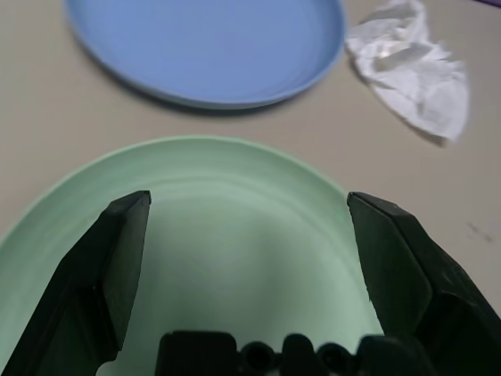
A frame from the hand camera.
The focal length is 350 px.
max dimension of the white tissue ... 0.12 meters
object width the white tissue ... 0.06 meters
camera proximity the mint green plate seen at (250, 257) vs the pale blue plate seen at (202, 28) ... the mint green plate
